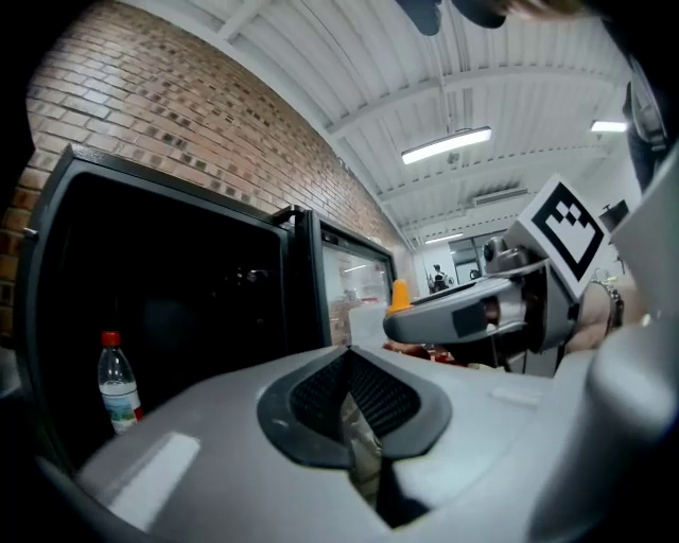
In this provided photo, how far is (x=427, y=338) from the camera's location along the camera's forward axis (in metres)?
0.10

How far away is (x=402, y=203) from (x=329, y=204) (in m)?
2.60

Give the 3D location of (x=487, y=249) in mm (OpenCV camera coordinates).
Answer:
(142, -18, 128)

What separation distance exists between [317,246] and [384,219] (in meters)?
2.71

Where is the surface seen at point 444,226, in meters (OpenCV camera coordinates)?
(2.592, -1.080, 3.695)

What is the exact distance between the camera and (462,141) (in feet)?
4.37

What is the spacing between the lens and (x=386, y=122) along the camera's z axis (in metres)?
1.54

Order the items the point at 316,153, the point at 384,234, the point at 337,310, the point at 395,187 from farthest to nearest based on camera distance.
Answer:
the point at 395,187, the point at 384,234, the point at 316,153, the point at 337,310

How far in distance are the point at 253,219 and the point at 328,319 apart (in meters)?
0.20

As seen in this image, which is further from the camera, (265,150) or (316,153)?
(316,153)

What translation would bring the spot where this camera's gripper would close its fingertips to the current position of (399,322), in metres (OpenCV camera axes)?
(0.036, -0.011, 0.008)

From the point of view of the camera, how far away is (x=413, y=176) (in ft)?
8.27

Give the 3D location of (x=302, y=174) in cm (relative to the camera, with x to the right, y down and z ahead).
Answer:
(-27.2, -63.4, 98.1)

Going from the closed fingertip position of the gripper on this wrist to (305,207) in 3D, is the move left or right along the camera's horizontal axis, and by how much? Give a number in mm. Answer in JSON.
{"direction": "left", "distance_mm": 244}

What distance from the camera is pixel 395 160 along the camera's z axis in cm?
216.1

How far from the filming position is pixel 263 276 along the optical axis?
269 millimetres

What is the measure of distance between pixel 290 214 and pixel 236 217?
0.10 m

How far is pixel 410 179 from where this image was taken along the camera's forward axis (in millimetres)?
2604

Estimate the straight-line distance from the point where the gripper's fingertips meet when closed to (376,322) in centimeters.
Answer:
34.2

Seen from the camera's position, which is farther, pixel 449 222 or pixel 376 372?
pixel 449 222

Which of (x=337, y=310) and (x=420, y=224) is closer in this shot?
(x=337, y=310)

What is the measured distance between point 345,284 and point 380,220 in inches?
92.13

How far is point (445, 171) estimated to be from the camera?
92.31 inches

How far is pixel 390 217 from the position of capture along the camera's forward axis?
125.76 inches

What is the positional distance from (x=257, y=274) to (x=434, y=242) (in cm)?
450.8

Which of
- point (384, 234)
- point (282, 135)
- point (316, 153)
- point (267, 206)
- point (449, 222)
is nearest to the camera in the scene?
point (267, 206)

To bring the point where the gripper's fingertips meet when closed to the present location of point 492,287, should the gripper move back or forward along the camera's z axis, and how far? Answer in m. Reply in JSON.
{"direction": "back", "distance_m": 0.027}
